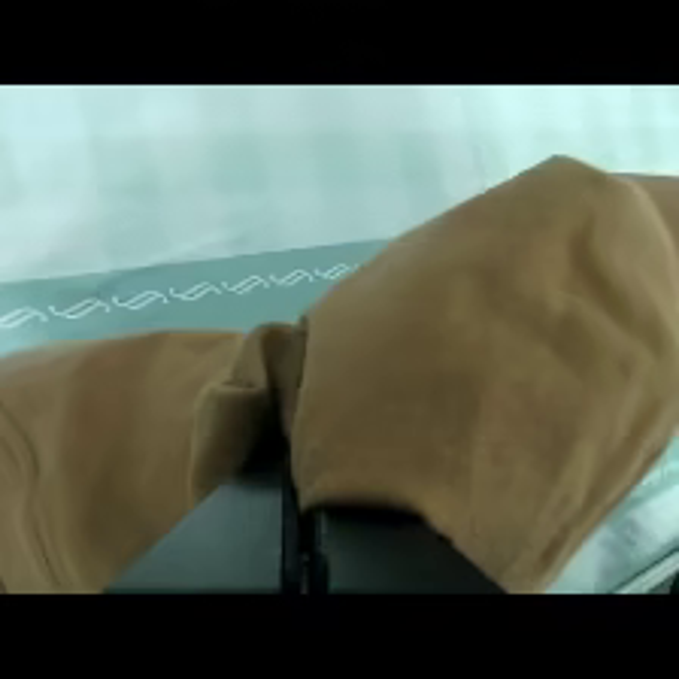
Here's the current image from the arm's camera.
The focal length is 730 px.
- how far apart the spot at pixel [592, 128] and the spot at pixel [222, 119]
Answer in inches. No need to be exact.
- 15 inches
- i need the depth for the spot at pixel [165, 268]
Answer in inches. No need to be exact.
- 17 inches
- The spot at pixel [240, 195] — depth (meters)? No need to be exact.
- 0.46 meters
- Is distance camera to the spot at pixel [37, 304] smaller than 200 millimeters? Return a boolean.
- False
